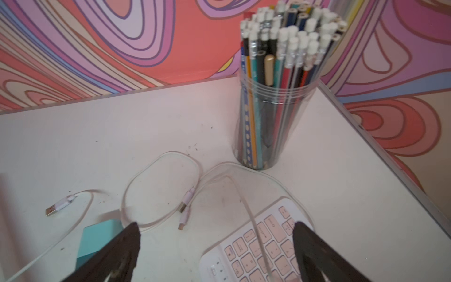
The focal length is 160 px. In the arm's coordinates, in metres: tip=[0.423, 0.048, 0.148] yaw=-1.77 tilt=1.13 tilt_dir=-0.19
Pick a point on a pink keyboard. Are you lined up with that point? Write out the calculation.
Pink keyboard: at (232, 261)
Going straight down, the gripper lands at: (221, 252)
Offset right in the image: about 0.014 m
Offset up in the image: about -0.009 m
Image right, in the arm's axes = (cos(yaw), sin(yaw)) = (cos(-1.77), sin(-1.77)) = (-0.198, -0.980)
Image up, in the arm's axes = (-sin(yaw), cos(yaw)) = (0.980, -0.198)
Move = offset right * image right + offset up * image up = 0.014 * (-0.198, -0.980) + (-0.009) * (0.980, -0.198) = (-0.012, -0.012) m
Target = tip + move = (0.423, 0.048) + (-0.012, -0.012) = (0.411, 0.036) m
Length of the move = sqrt((-0.012)^2 + (-0.012)^2) = 0.017 m
Lined up (within 0.02 m)? 0.017 < 0.02, so yes
